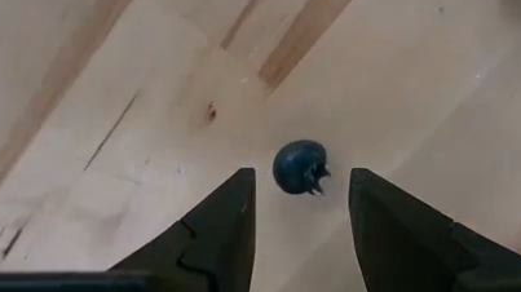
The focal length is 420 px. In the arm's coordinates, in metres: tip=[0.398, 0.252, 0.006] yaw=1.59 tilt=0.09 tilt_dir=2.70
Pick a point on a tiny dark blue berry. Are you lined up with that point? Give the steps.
Tiny dark blue berry: at (300, 166)
Spot straight below the gripper: (308, 184)
Gap right in the picture ≈ -0.002 m
Gap up in the picture ≈ 0.005 m
Picture right, in the arm's axes = (cos(yaw), sin(yaw)) = (cos(1.59), sin(1.59)) = (-0.019, 1.000)
Picture up, in the arm's axes = (-sin(yaw), cos(yaw)) = (-1.000, -0.019)
Move = gap right × picture right + gap up × picture up = -0.002 × (-0.019, 1.000) + 0.005 × (-1.000, -0.019) = (-0.005, -0.002) m
Target = tip + move = (0.398, 0.252) + (-0.005, -0.002) = (0.393, 0.250) m
Distance to move = √((-0.005)² + (-0.002)²) = 0.005 m
Lined up (within 0.02 m)? 0.005 < 0.02, so yes
